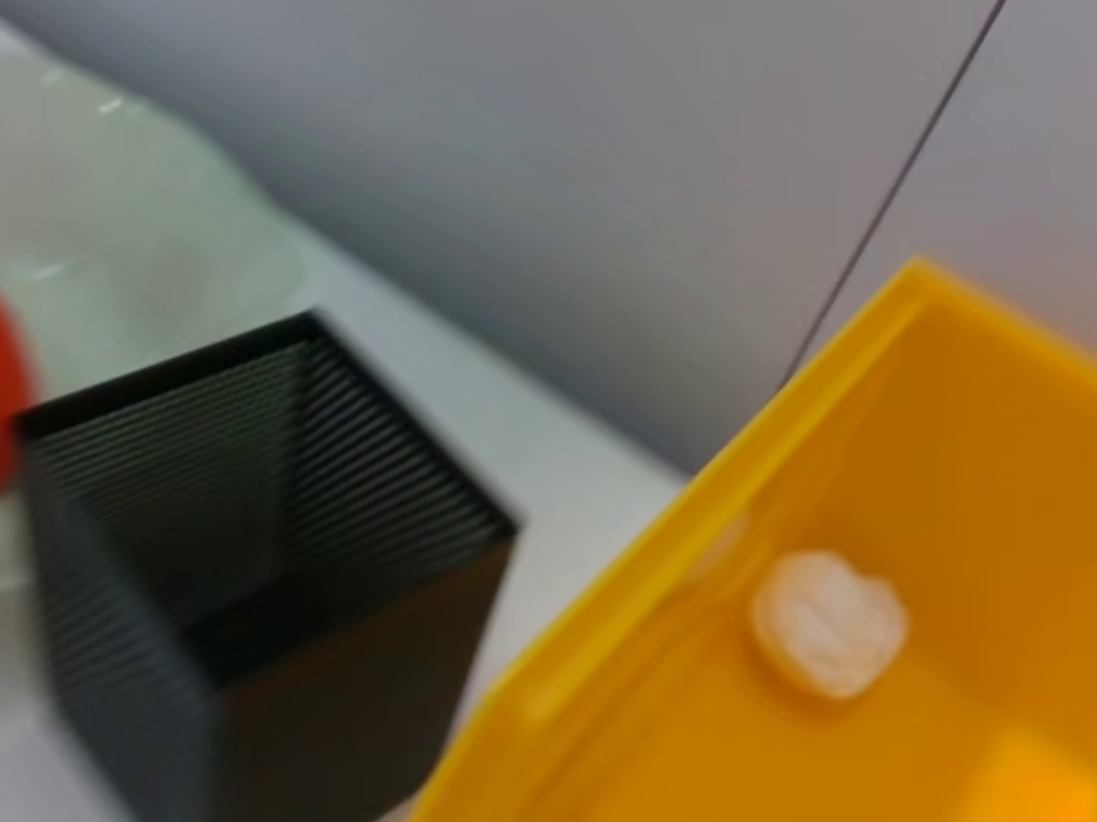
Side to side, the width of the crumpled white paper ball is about 4.2 centimetres.
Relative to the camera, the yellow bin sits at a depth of 32.8 centimetres.
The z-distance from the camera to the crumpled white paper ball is 34.4 centimetres.
